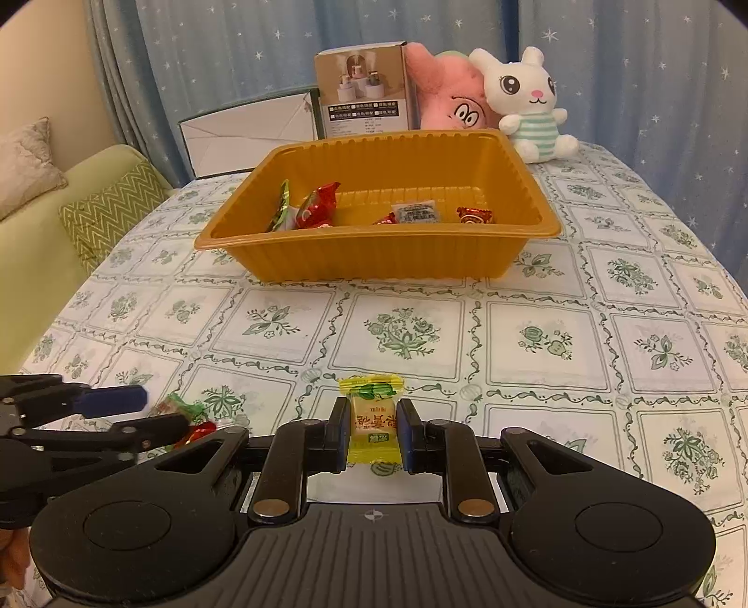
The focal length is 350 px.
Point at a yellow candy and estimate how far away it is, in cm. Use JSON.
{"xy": [374, 426], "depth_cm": 13.4}
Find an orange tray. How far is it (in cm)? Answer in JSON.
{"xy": [374, 257], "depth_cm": 25.5}
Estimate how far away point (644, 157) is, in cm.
52.4
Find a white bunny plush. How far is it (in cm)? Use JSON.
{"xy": [528, 103], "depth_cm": 37.6}
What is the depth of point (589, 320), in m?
0.223
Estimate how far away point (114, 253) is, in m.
0.404
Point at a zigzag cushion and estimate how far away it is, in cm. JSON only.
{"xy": [111, 210], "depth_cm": 90.3}
